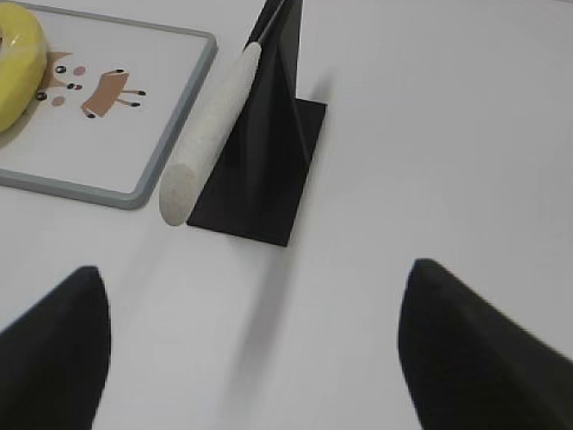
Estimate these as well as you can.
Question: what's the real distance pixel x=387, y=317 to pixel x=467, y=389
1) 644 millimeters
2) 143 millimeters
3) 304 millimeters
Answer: 3

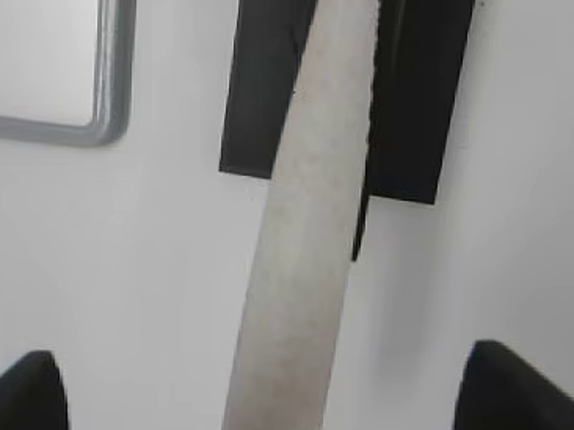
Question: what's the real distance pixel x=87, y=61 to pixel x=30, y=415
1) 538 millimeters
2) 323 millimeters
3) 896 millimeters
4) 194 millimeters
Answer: 4

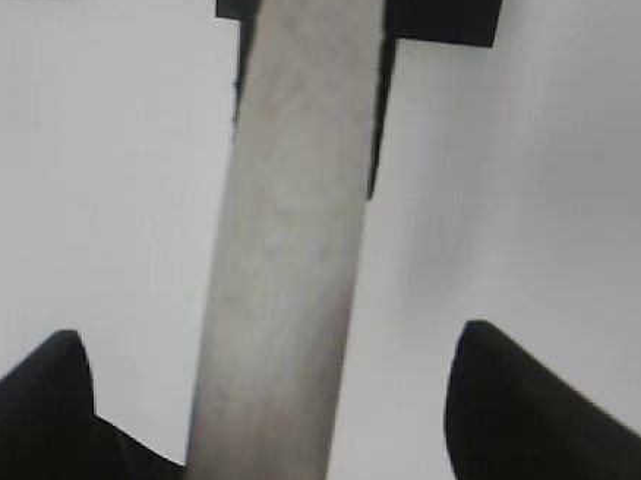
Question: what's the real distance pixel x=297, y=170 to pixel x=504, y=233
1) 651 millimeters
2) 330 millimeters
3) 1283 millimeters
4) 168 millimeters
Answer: 4

